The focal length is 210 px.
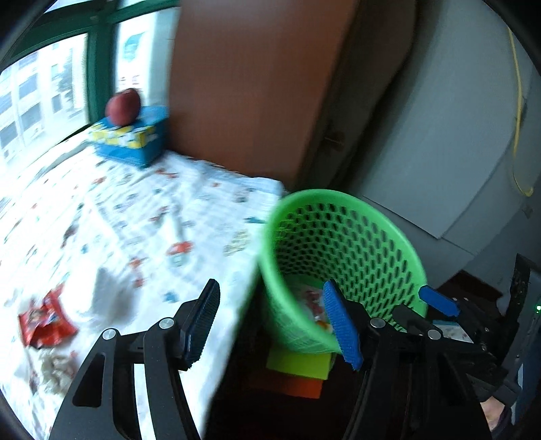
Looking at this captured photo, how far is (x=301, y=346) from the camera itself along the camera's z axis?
28.4 centimetres

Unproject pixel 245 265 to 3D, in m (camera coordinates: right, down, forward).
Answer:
(-0.032, 0.047, 0.270)

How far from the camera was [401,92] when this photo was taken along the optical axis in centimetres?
38.5

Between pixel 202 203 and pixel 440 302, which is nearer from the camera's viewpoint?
pixel 440 302

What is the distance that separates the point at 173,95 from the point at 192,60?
0.08m

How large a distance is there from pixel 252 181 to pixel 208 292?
0.31 metres

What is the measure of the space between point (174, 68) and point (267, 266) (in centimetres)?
38.6

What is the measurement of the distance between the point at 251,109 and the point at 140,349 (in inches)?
13.81

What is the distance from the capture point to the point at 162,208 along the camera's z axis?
313 millimetres

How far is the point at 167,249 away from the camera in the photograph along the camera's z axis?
265 mm

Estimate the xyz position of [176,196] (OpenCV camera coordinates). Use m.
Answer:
(-0.163, -0.059, 0.335)

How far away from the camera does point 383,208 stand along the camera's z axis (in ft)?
1.96

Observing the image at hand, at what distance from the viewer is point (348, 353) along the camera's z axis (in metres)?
0.07

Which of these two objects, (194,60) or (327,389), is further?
(327,389)

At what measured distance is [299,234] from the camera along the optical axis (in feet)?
1.24

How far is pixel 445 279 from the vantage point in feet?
2.37

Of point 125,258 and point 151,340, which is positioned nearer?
point 151,340

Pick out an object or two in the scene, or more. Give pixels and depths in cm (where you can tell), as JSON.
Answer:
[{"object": "crumpled tissue", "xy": [54, 365]}, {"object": "red wrapper", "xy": [42, 320]}, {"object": "patterned sheet", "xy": [118, 220], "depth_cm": 27.8}, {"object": "green mesh trash basket", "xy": [342, 233]}, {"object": "blue tissue box", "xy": [132, 140], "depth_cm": 31.4}, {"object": "red apple", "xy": [122, 106], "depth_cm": 28.9}]
